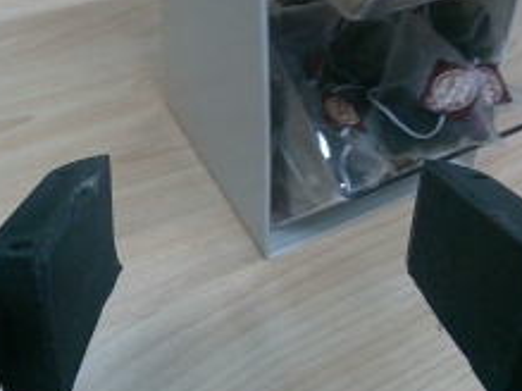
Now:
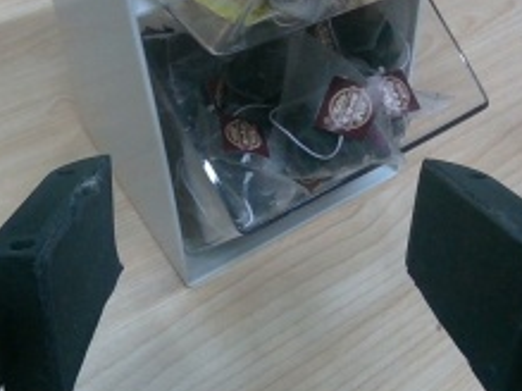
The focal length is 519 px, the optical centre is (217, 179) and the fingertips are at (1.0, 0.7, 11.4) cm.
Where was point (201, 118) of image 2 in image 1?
[305, 90]
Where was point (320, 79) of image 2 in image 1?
[419, 64]
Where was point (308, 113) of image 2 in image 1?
[407, 94]
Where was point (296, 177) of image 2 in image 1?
[389, 156]
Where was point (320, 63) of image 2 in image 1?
[420, 48]
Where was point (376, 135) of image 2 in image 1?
[476, 118]
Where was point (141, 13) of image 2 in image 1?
out of view
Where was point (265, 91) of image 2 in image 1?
[361, 73]
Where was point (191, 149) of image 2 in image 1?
[301, 116]
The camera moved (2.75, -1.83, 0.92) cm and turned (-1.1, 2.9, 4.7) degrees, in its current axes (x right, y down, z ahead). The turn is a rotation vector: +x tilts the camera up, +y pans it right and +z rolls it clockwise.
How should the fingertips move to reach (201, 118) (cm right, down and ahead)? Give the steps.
Match in image 1: (305, 90)
Lens distortion: small
Corrected for the turn = (305, 90) rotated by (1.1, -2.9, -4.7) degrees = (271, 75)
Disparity in x = 271 - 201 = 70 px
Pixels from centre = 271 - 217 = 54 px
Depth = (focal length * move right - pixels from centre * move ahead) / disparity = (519 * 2.75 - 54 * 0.92) / 70 = (1427.25 - 49.68) / 70 = 1377.57 / 70 = 19.7 cm
Right of the camera = (x - centre x) * depth / focal length = (201 - 217) * 19.7 / 519 = -0.6 cm
Down from the camera = (y - centre y) * depth / focal length = (118 - 179) * 19.7 / 519 = -2.3 cm
Offset = (right, down, depth) - fingertips = (-0.6, -2.3, 19.7) - (1.0, 0.7, 11.4) = (-1.6, -3.0, 8.3) cm
Would closing now pinch that exact spot? no
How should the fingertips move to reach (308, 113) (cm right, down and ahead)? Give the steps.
Match in image 1: (407, 94)
Lens distortion: small
Corrected for the turn = (407, 94) rotated by (1.1, -2.9, -4.7) degrees = (371, 71)
Disparity in x = 371 - 308 = 63 px
Pixels from centre = 371 - 217 = 154 px
Depth = (focal length * move right - pixels from centre * move ahead) / disparity = (519 * 2.75 - 154 * 0.92) / 63 = (1427.25 - 141.68) / 63 = 1285.57 / 63 = 20.4 cm
Right of the camera = (x - centre x) * depth / focal length = (308 - 217) * 20.4 / 519 = 3.6 cm
Down from the camera = (y - centre y) * depth / focal length = (113 - 179) * 20.4 / 519 = -2.6 cm
Offset = (right, down, depth) - fingertips = (3.6, -2.6, 20.4) - (1.0, 0.7, 11.4) = (2.6, -3.3, 9.0) cm
Would closing now pinch that exact spot? no
